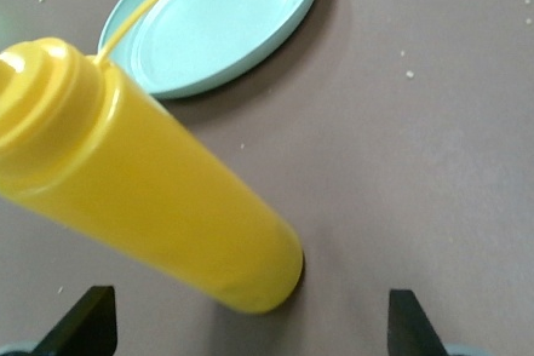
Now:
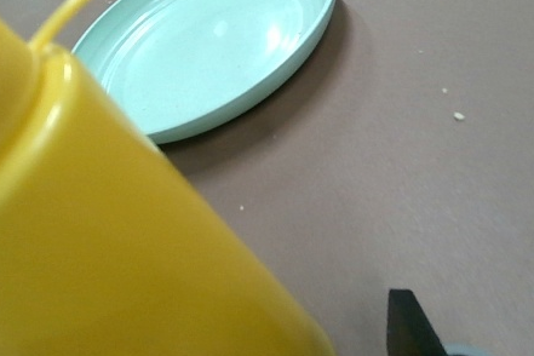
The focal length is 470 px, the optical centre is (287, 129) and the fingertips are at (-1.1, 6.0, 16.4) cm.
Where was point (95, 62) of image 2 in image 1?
[127, 28]
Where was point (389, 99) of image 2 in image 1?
[359, 60]
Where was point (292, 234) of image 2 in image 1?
[278, 165]
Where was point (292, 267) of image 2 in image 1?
[276, 188]
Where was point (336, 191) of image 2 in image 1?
[312, 134]
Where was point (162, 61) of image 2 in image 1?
[182, 27]
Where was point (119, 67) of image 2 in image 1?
[147, 32]
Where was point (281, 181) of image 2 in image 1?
[272, 125]
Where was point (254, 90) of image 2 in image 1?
[254, 53]
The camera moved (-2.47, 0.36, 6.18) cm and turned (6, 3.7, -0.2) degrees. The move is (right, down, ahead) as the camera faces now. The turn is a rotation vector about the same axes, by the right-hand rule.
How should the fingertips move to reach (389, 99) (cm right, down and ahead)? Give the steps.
Same point in image 1: (359, 60)
Lens distortion: small
Without the rotation = (359, 60) rotated by (-6, -3.7, 0.2) degrees = (328, 110)
Disparity in x = 328 - 389 = -61 px
Pixels from centre = 328 - 287 = 41 px
Depth = (focal length * move right - pixels from centre * move ahead) / disparity = (470 * (-2.47) - 41 * 6.18) / (-61) = (-1160.9 - 253.38) / (-61) = -1414.28 / (-61) = 23.2 cm
Right of the camera = (x - centre x) * depth / focal length = (389 - 287) * 23.2 / 470 = 5.0 cm
Down from the camera = (y - centre y) * depth / focal length = (99 - 129) * 23.2 / 470 = -1.5 cm
Offset = (right, down, depth) - fingertips = (5.0, -1.5, 23.2) - (-1.1, 6.0, 16.4) = (6.1, -7.5, 6.8) cm
Between the fingers? no
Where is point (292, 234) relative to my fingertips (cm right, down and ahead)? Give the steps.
Same point in image 1: (278, 165)
Lens distortion: small
Without the rotation = (278, 165) rotated by (-6, -3.7, 0.2) degrees = (247, 215)
Disparity in x = 247 - 292 = -45 px
Pixels from centre = 247 - 287 = -40 px
Depth = (focal length * move right - pixels from centre * move ahead) / disparity = (470 * (-2.47) - (-40) * 6.18) / (-45) = (-1160.9 - (-247.2)) / (-45) = -913.7 / (-45) = 20.3 cm
Right of the camera = (x - centre x) * depth / focal length = (292 - 287) * 20.3 / 470 = 0.2 cm
Down from the camera = (y - centre y) * depth / focal length = (234 - 129) * 20.3 / 470 = 4.5 cm
Offset = (right, down, depth) - fingertips = (0.2, 4.5, 20.3) - (-1.1, 6.0, 16.4) = (1.3, -1.5, 3.9) cm
Between the fingers? no
